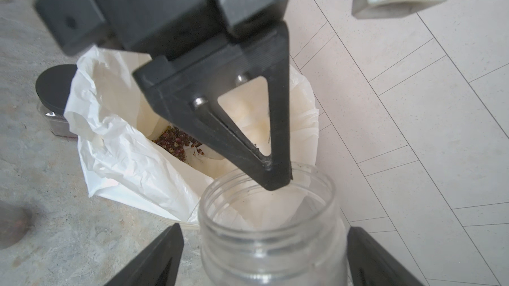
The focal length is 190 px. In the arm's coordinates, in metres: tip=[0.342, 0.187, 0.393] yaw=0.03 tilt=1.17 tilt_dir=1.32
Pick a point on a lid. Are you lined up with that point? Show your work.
Lid: at (53, 83)
Where the gripper would land if it went straight down: (150, 262)
Error right in the picture ≈ -0.222 m
Error up in the picture ≈ 0.210 m
Picture right, in the arm's axes = (cos(yaw), sin(yaw)) = (cos(0.03), sin(0.03)) = (1.000, 0.030)
Picture up, in the arm's axes = (-sin(yaw), cos(yaw)) = (-0.030, 1.000)
Move = error right × picture right + error up × picture up = -0.222 × (1.000, 0.030) + 0.210 × (-0.030, 1.000) = (-0.228, 0.203) m
Goal = tip + move = (0.342, 0.187) + (-0.228, 0.203) = (0.114, 0.390) m
Length of the move = √((-0.228)² + 0.203²) = 0.305 m
Lined up (within 0.02 m)? 0.305 ≥ 0.02, so no
